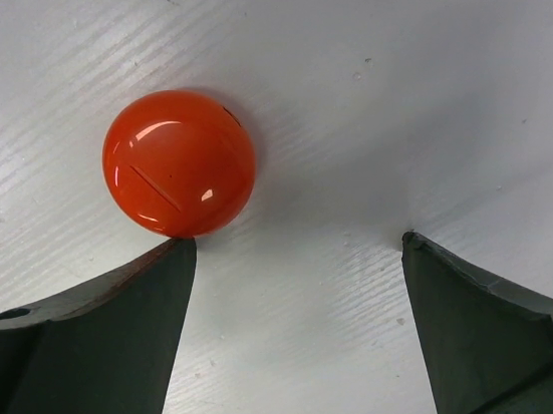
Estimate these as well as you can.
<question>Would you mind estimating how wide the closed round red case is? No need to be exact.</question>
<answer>approx. 5 centimetres</answer>
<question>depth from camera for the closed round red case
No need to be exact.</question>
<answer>approx. 12 centimetres</answer>
